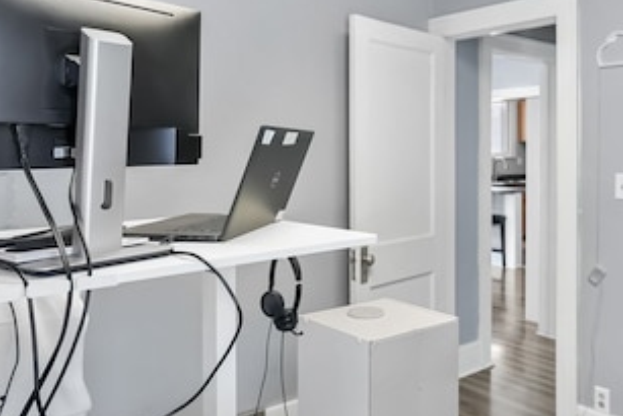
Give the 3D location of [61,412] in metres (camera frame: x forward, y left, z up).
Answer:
(1.44, 0.53, -0.44)

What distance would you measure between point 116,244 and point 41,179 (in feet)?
3.99

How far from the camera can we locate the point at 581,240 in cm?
275

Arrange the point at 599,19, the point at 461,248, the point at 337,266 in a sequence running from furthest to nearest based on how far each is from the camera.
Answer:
the point at 461,248 → the point at 337,266 → the point at 599,19

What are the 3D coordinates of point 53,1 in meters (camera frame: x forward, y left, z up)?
(1.19, 0.46, 0.38)

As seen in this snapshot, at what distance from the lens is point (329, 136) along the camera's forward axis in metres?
3.07

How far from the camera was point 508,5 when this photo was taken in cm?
300

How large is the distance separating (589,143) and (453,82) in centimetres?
97

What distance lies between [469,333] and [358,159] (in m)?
1.48

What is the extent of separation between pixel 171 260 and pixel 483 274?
2.93 meters

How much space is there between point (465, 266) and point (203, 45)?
205cm

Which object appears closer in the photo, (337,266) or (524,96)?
(337,266)

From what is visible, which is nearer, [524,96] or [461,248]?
[461,248]

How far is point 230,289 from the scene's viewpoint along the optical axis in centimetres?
145

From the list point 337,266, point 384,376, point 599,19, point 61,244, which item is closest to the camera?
point 61,244

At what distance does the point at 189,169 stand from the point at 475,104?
194cm

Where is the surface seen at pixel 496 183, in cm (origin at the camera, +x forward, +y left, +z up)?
(739, -226, 30)

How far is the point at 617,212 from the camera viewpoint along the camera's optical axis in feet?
8.61

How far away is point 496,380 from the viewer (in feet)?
11.9

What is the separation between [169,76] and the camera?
1.40 meters

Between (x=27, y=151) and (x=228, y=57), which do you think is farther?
(x=228, y=57)

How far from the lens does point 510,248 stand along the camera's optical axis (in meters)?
6.94

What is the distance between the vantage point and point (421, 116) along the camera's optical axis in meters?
3.28
